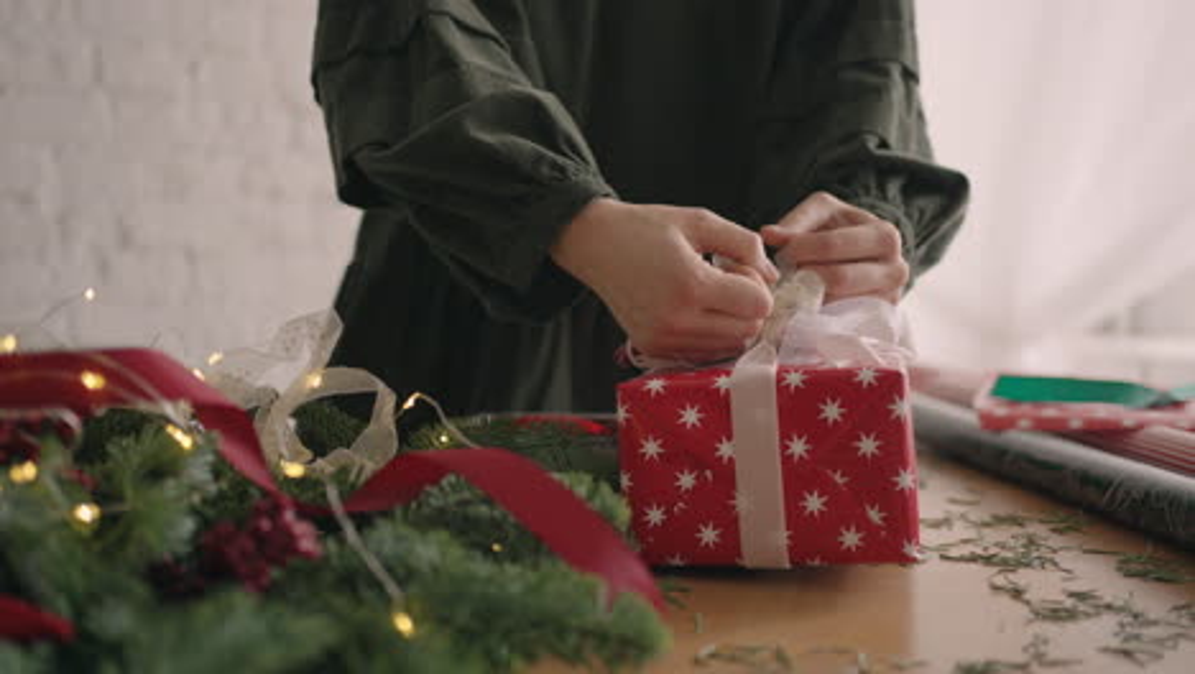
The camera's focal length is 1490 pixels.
How long is the red gift box at its longest point?
Answer:
~15.5cm
